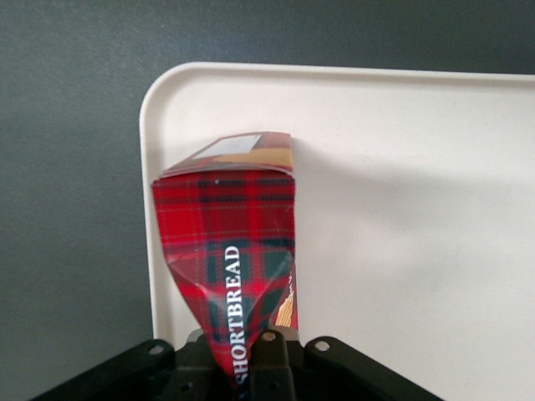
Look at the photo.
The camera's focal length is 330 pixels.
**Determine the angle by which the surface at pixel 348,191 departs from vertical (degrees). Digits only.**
89

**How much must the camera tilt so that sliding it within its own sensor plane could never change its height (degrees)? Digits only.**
13

